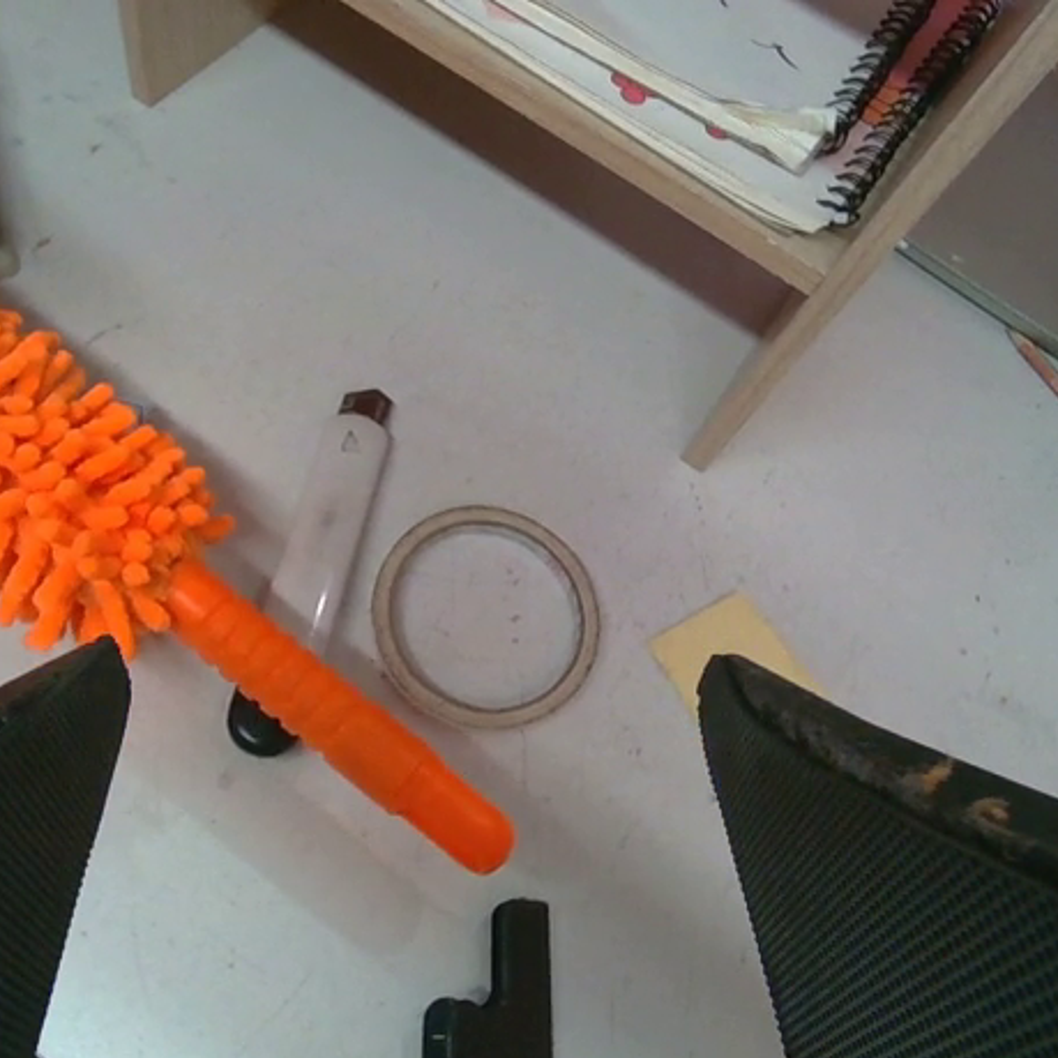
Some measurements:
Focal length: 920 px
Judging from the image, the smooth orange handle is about 0.133 m long.
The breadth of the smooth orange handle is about 0.021 m.
